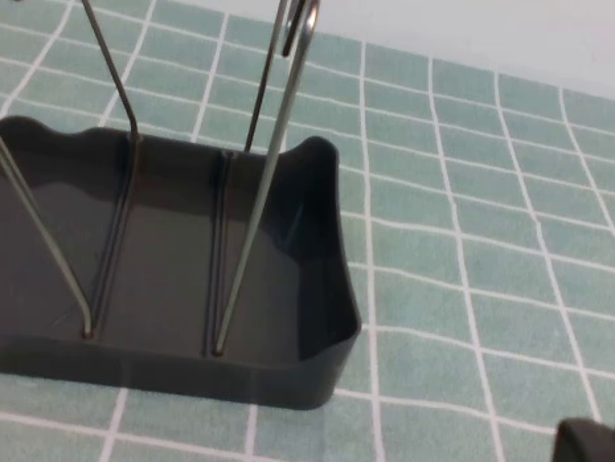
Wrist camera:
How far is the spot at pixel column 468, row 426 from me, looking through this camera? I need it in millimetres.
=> 437
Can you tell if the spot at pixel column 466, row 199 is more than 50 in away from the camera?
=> no
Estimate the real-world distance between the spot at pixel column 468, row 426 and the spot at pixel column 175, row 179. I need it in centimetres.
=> 24.2
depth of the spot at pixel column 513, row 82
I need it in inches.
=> 30.1
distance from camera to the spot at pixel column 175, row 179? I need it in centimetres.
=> 52.8
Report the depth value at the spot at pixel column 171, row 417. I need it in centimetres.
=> 39.1
